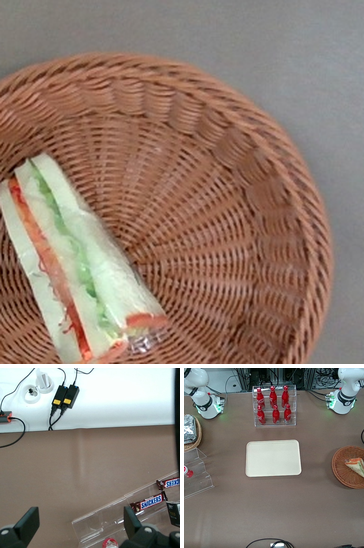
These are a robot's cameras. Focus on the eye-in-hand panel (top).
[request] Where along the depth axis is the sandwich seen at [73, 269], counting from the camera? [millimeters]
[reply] Measured from the camera, the sandwich seen at [73, 269] is 305 millimeters away.
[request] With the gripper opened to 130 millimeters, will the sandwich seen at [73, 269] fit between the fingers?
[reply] yes
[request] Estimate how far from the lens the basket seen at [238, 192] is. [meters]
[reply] Relative to the camera, the basket seen at [238, 192] sits at a depth of 0.370 meters.
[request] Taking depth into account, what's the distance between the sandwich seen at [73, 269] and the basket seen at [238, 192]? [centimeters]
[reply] As the crow flies, the sandwich seen at [73, 269] to the basket seen at [238, 192] is 14.0 centimeters.
